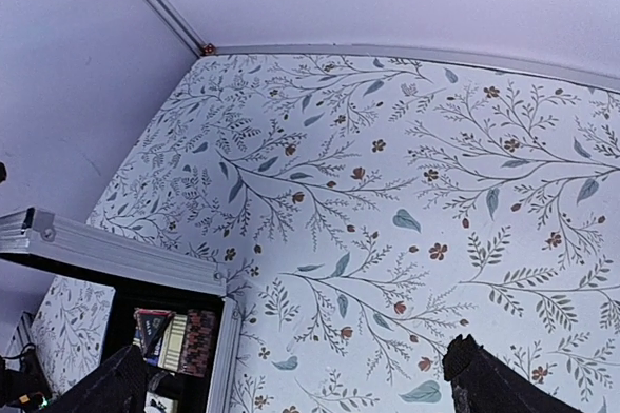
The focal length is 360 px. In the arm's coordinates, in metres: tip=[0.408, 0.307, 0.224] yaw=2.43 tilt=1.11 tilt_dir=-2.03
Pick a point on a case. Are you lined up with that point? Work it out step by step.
Case: at (149, 276)
Going straight down, the gripper lands at: (419, 382)
Error right in the picture ≈ -0.173 m
Error up in the picture ≈ 0.084 m
Picture right, in the arm's axes = (cos(yaw), sin(yaw)) = (cos(2.43), sin(2.43)) = (-0.757, 0.653)
Picture up, in the arm's axes = (-sin(yaw), cos(yaw)) = (-0.653, -0.757)
Move = error right × picture right + error up × picture up = -0.173 × (-0.757, 0.653) + 0.084 × (-0.653, -0.757) = (0.076, -0.177) m
Goal = tip + move = (0.408, 0.307) + (0.076, -0.177) = (0.484, 0.130) m
Distance to move = √(0.076² + (-0.177)²) = 0.193 m
Lined up (within 0.02 m)? 0.193 ≥ 0.02, so no
